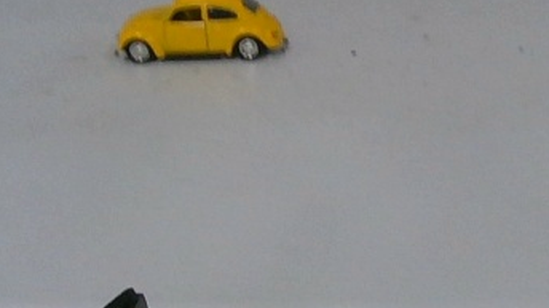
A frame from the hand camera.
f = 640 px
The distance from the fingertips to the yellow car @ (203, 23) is 15.8 in.
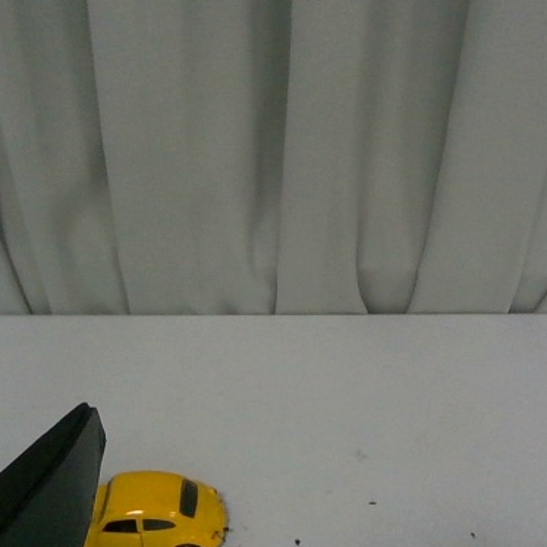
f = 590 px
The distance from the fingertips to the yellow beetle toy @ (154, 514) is 10.7 in.
